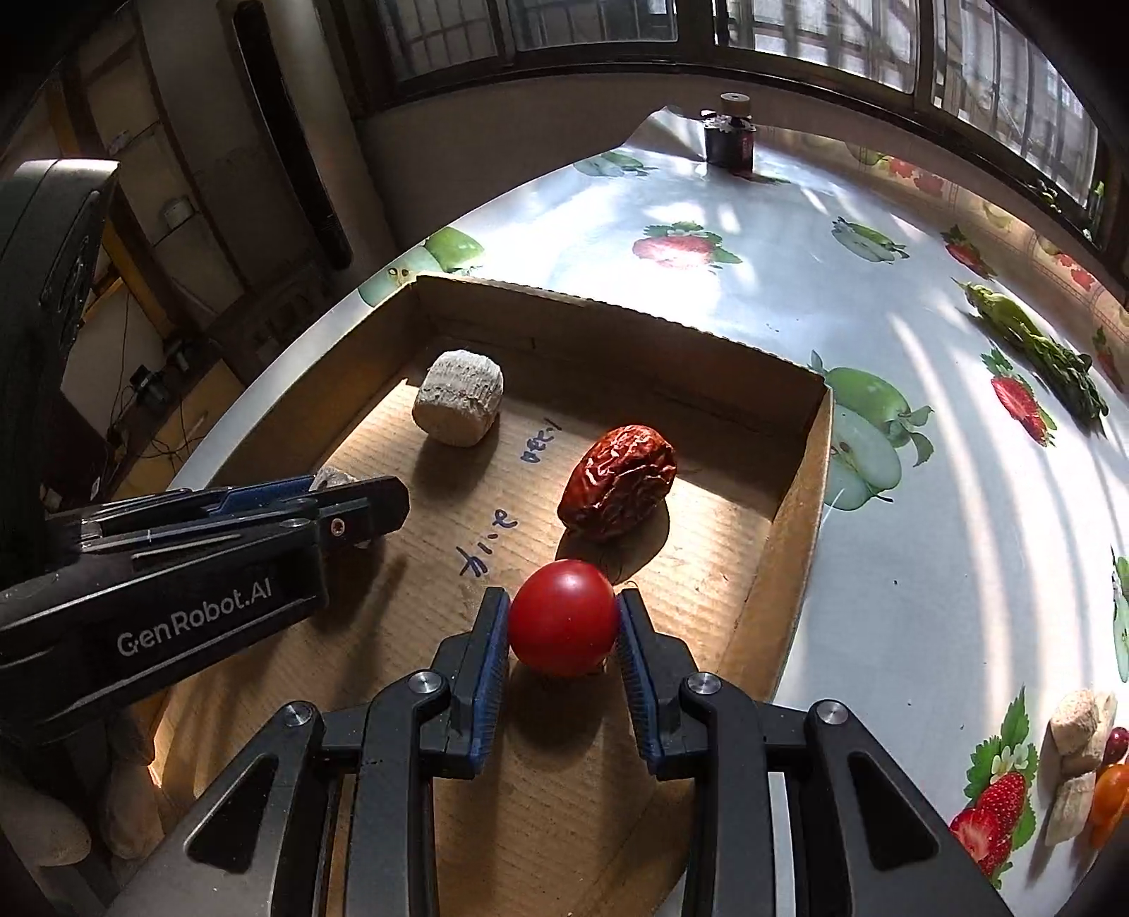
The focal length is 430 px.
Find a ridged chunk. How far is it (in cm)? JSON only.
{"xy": [458, 408], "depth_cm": 15.5}
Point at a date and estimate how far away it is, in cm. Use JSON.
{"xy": [618, 480], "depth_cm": 13.3}
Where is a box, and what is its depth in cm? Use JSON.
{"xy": [798, 494], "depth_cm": 12.5}
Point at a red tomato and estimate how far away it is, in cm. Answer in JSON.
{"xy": [562, 618], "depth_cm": 10.7}
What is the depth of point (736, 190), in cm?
32.7
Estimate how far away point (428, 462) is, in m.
0.17
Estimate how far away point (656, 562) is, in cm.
14.1
